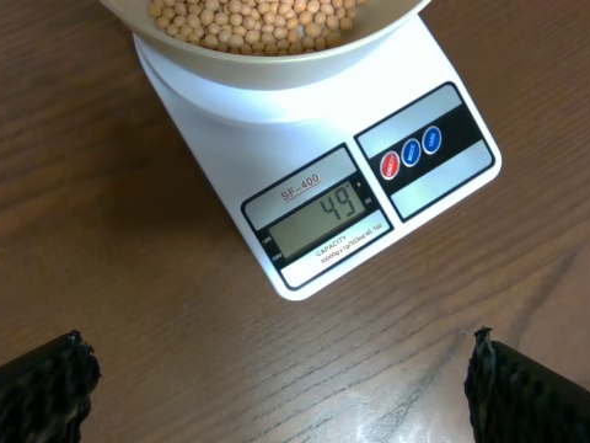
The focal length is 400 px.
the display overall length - 5.1 cm
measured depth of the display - 21.6 cm
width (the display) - 1.9 cm
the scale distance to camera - 21.7 cm
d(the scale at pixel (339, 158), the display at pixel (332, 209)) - 2.8 cm
